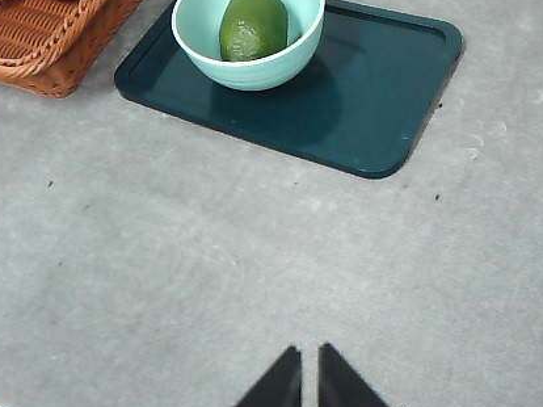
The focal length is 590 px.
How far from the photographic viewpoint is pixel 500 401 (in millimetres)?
331

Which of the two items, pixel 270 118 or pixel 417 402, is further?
pixel 270 118

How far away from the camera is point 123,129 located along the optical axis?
0.499 metres

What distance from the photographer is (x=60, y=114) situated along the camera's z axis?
1.710ft

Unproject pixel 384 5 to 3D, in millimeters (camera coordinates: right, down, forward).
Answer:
(101, -175, 528)

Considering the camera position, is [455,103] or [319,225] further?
[455,103]

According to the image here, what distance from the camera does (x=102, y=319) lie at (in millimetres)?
405

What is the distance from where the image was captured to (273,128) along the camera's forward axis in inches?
18.42

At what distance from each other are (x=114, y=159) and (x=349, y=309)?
0.229 metres

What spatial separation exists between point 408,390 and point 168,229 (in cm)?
20.4

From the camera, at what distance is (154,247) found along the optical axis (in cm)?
43.0

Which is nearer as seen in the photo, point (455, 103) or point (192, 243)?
point (192, 243)

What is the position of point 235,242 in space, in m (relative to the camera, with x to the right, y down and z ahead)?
(-0.026, 0.028, 0.421)

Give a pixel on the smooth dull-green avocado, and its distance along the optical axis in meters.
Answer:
(253, 24), 0.460 meters

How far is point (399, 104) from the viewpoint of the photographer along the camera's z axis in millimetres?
459

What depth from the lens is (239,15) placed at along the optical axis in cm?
46.7

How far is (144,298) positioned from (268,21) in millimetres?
229

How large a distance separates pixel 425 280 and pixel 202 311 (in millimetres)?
149
